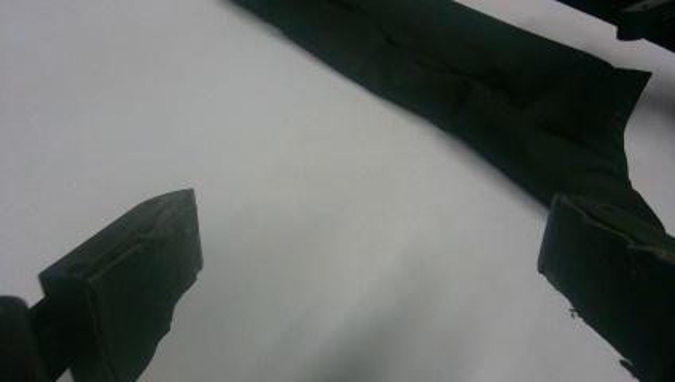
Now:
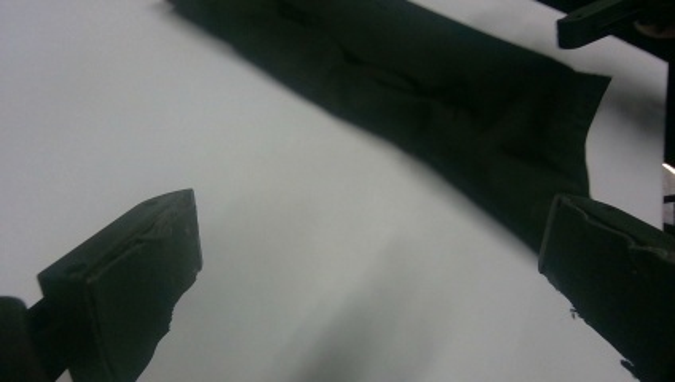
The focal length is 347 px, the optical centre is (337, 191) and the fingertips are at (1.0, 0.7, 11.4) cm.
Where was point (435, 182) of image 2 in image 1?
[471, 158]
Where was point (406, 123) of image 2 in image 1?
[445, 100]
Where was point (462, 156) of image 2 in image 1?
[499, 133]
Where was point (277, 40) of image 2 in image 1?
[323, 24]
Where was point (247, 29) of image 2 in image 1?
[295, 14]
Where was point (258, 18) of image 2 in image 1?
[306, 4]
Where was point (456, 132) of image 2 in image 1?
[493, 110]
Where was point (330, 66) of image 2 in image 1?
[372, 48]
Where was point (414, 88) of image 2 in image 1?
[452, 70]
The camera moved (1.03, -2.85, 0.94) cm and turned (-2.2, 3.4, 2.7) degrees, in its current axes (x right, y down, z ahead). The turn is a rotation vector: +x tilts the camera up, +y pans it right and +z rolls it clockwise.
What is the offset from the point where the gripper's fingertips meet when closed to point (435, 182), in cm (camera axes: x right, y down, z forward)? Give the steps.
Same point in image 1: (471, 158)
Lens distortion: small
Corrected for the turn = (471, 158) rotated by (2.2, -3.4, -2.7) degrees = (446, 140)
Parallax in y = 140 - 182 = -42 px
Pixels from centre = 140 - 191 = -51 px
Depth = (focal length · move down - pixels from centre · move ahead) / parallax = (347 · (-2.85) - (-51) · 0.94) / (-42) = (-988.95 - (-47.94)) / (-42) = -941.01 / (-42) = 22.4 cm
Right of the camera = (x - centre x) · depth / focal length = (435 - 337) · 22.4 / 347 = 6.3 cm
Down from the camera = (y - centre y) · depth / focal length = (182 - 191) · 22.4 / 347 = -0.6 cm
Offset = (right, down, depth) - fingertips = (6.3, -0.6, 22.4) - (1.0, 0.7, 11.4) = (5.3, -1.3, 11.0) cm
Between the fingers? no
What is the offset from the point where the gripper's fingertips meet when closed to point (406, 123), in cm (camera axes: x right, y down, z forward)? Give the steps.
Same point in image 1: (445, 100)
Lens distortion: small
Corrected for the turn = (445, 100) rotated by (2.2, -3.4, -2.7) degrees = (419, 83)
Parallax in y = 83 - 123 = -40 px
Pixels from centre = 83 - 191 = -108 px
Depth = (focal length · move down - pixels from centre · move ahead) / parallax = (347 · (-2.85) - (-108) · 0.94) / (-40) = (-988.95 - (-101.52)) / (-40) = -887.43 / (-40) = 22.2 cm
Right of the camera = (x - centre x) · depth / focal length = (406 - 337) · 22.2 / 347 = 4.4 cm
Down from the camera = (y - centre y) · depth / focal length = (123 - 191) · 22.2 / 347 = -4.4 cm
Offset = (right, down, depth) - fingertips = (4.4, -4.4, 22.2) - (1.0, 0.7, 11.4) = (3.4, -5.1, 10.8) cm
Between the fingers? no
